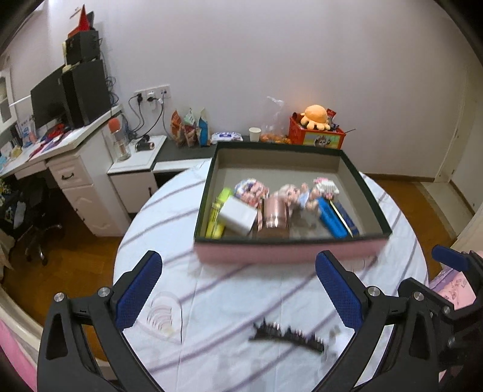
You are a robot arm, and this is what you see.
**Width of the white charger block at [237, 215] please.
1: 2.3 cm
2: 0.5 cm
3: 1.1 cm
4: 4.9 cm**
4

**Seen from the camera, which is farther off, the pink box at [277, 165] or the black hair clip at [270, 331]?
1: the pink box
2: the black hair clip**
1

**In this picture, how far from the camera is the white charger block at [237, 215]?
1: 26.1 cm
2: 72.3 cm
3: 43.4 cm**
1

